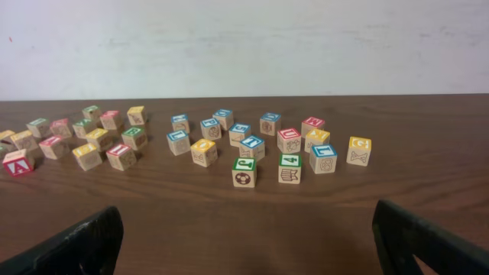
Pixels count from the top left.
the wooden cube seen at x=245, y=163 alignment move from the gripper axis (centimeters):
0.3 right and 10.8 down
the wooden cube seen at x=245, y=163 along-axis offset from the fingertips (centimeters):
22.8
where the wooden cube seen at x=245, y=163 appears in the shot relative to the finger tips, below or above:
above
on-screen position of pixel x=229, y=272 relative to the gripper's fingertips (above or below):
below
